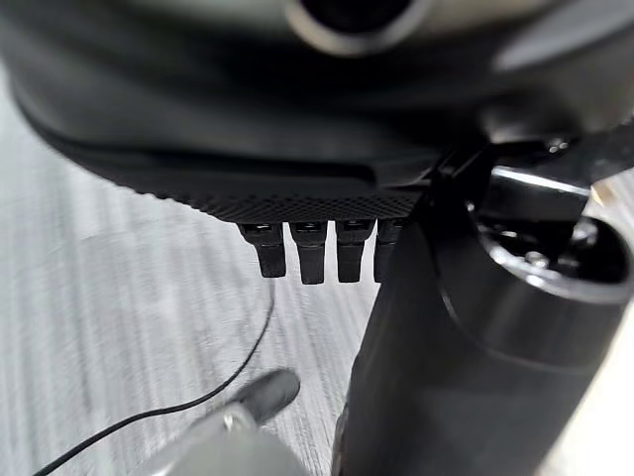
What depth would a depth sensor at the camera report for the surface at [387, 357], in centimetres? Answer in JSON.
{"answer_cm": 8.0}

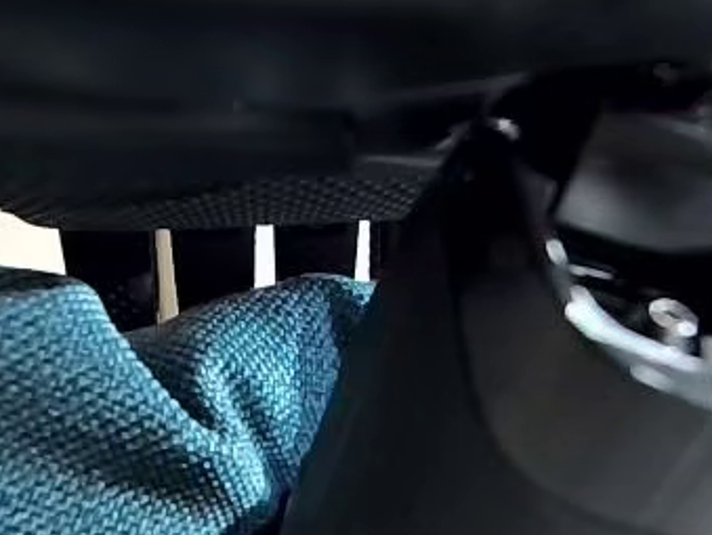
What depth would a depth sensor at the camera report for the surface at [194, 114], in centimetres? Answer in JSON.
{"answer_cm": 6.8}

